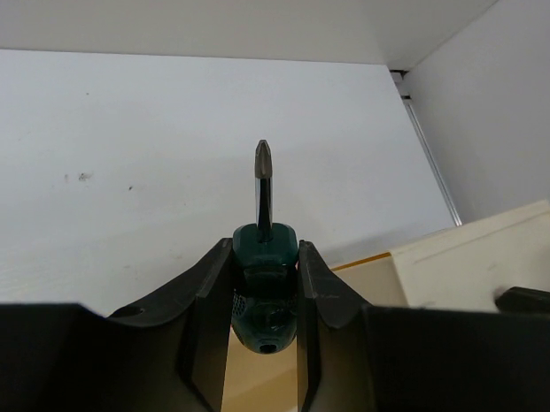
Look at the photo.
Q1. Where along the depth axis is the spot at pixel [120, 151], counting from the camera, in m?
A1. Roughly 0.364 m.

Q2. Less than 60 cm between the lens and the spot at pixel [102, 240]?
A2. Yep

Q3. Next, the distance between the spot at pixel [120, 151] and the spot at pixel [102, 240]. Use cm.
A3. roughly 9.7 cm

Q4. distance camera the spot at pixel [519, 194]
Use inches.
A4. I'd estimate 22.0 in.

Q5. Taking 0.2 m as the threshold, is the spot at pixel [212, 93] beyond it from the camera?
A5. Yep

